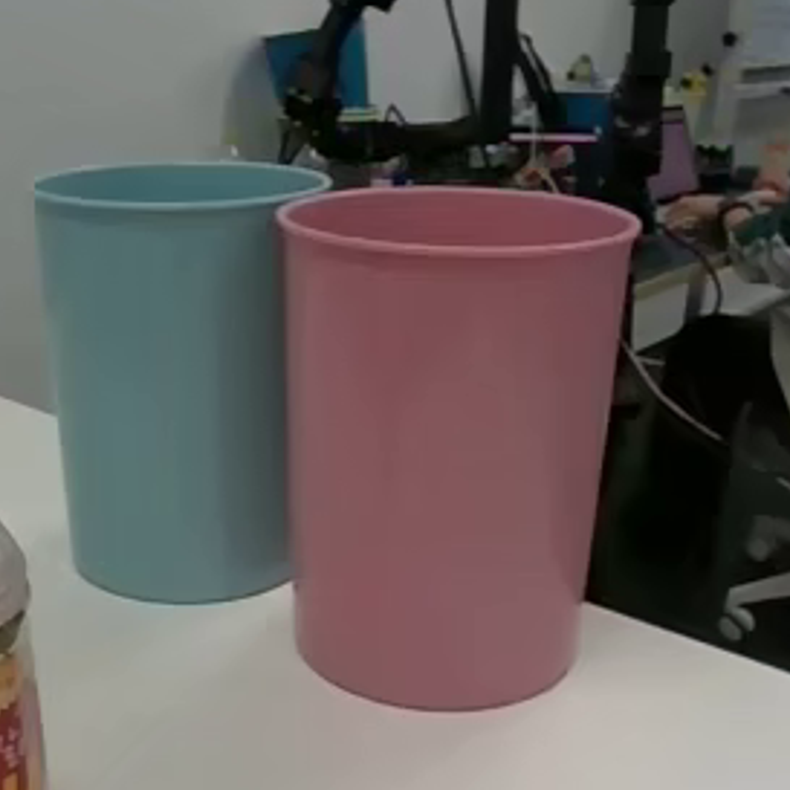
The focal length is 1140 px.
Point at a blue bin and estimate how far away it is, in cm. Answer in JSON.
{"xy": [166, 325], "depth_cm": 57.2}
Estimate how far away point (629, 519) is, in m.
2.738
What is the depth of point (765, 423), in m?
2.301
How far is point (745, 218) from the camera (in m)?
2.179
